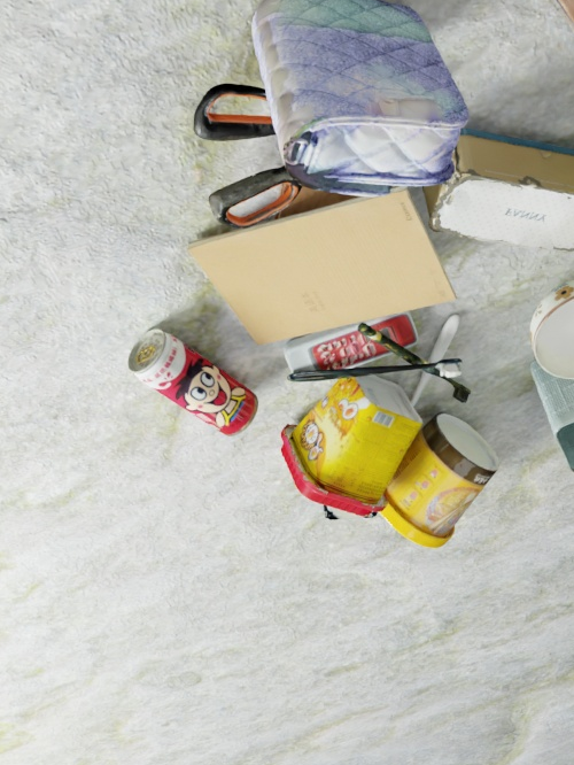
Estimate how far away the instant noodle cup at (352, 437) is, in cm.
112.1
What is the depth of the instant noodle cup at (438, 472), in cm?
119.1
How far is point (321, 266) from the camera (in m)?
0.974
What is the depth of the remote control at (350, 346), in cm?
108.1
